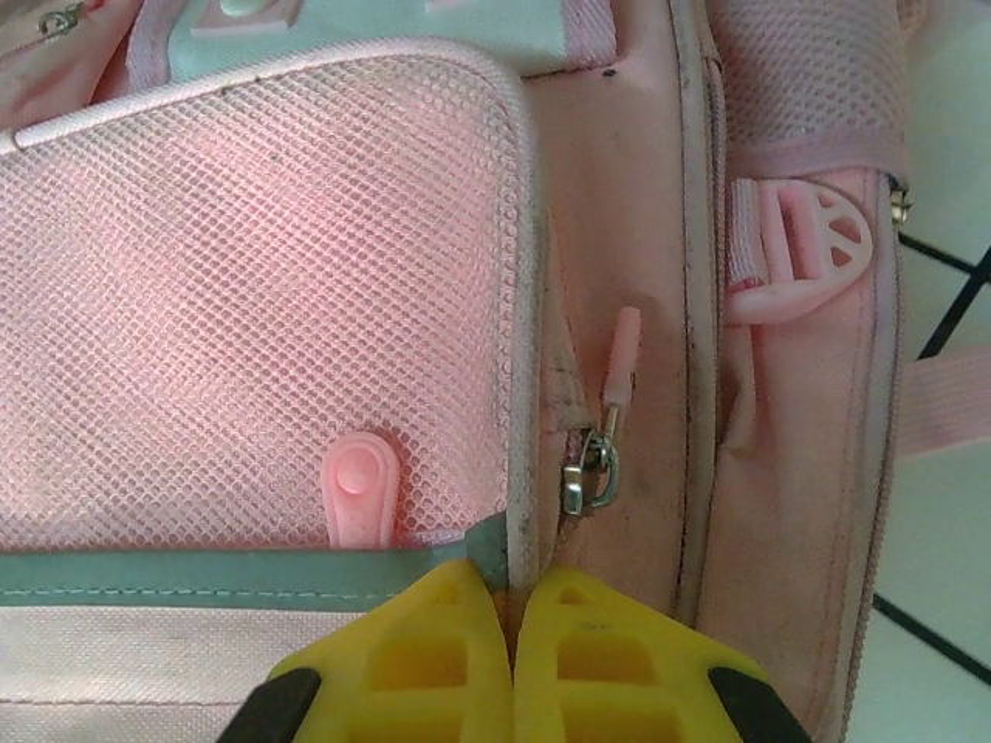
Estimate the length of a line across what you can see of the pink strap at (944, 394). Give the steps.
Physical size ≈ 2.6 cm
Edges: (944, 355), (944, 448)
Size in the image = 448 − 355 = 93 px
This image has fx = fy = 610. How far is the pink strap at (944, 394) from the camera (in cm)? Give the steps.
Depth = focal length × physical size ÷ size in the image = 610 × 2.6 ÷ 93 = 17.1 cm
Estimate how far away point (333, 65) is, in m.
0.12
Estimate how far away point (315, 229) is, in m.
0.11
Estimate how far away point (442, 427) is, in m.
0.10
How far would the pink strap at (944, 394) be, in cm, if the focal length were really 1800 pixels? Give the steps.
Depth = focal length × physical size ÷ size in the image = 1800 × 2.6 ÷ 93 = 50.3 cm
